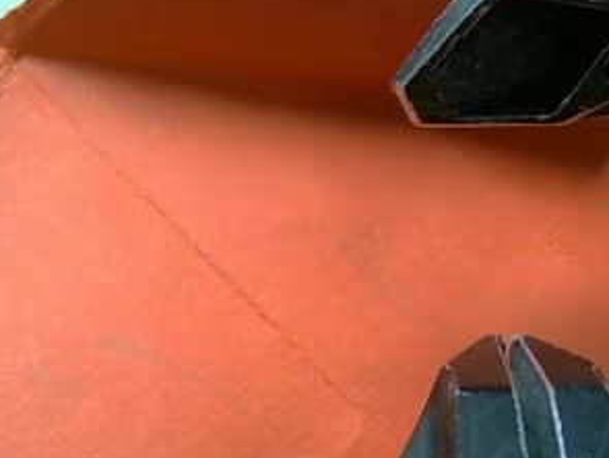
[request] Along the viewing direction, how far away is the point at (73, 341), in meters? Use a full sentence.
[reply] In camera coordinates, the point at (73, 341) has a depth of 0.099 meters.
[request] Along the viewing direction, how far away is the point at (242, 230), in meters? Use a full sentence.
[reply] In camera coordinates, the point at (242, 230) has a depth of 0.110 meters.
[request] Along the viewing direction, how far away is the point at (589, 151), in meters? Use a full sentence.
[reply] In camera coordinates, the point at (589, 151) has a depth of 0.133 meters.
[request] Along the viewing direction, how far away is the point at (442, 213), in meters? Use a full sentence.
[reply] In camera coordinates, the point at (442, 213) has a depth of 0.117 meters.
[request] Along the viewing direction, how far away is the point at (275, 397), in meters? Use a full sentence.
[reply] In camera coordinates, the point at (275, 397) has a depth of 0.098 meters.
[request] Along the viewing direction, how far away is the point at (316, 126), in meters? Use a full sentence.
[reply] In camera coordinates, the point at (316, 126) has a depth of 0.124 meters.
